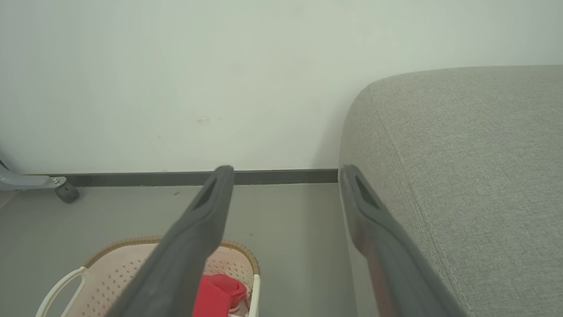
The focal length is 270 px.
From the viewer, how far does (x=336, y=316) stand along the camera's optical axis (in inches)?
18.42

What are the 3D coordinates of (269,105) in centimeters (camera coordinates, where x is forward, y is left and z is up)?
(59.8, 2.4, 11.6)

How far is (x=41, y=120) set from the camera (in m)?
0.694

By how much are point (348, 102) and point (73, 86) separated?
0.620 meters

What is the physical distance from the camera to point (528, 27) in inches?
16.66

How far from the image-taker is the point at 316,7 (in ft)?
1.520

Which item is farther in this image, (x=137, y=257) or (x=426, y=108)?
(x=137, y=257)

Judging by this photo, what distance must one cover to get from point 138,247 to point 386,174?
41.9 cm

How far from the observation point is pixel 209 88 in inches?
23.17

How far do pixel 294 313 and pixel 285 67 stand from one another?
0.471 m

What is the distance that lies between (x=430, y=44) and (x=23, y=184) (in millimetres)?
1065

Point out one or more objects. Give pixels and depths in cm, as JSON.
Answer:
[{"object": "seat", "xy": [505, 167], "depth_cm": 22.4}, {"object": "basket", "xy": [111, 276], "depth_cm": 46.3}]

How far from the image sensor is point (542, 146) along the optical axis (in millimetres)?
229

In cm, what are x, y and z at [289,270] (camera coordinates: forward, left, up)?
(54.7, -1.7, -23.1)

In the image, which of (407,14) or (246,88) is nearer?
(407,14)

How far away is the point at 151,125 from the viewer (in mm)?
670

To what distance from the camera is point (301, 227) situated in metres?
0.623

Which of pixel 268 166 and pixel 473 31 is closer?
pixel 473 31
